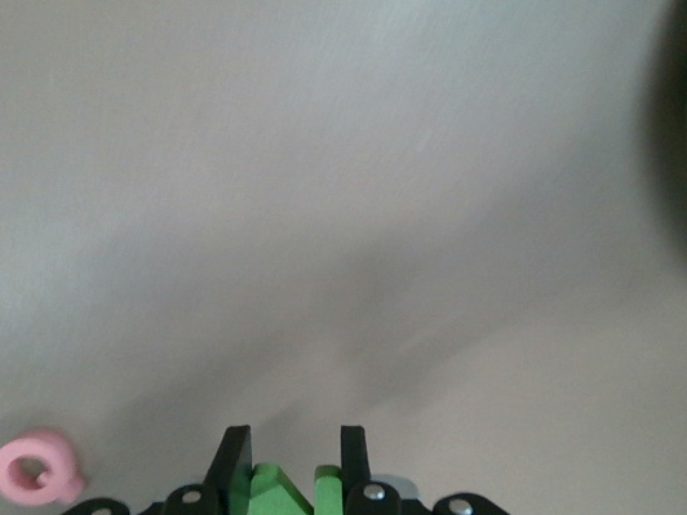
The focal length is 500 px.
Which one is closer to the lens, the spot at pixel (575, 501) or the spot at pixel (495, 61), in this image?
The spot at pixel (495, 61).
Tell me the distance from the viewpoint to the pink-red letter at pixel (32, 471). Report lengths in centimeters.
21.6 centimetres.
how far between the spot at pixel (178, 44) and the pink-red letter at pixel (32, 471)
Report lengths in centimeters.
19.5 centimetres.
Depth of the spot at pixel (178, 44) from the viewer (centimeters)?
18.9 centimetres.
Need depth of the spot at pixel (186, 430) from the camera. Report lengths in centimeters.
21.8 centimetres.
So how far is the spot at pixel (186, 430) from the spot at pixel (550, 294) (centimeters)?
17.0 centimetres.
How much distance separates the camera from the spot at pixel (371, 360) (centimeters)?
21.7 centimetres.
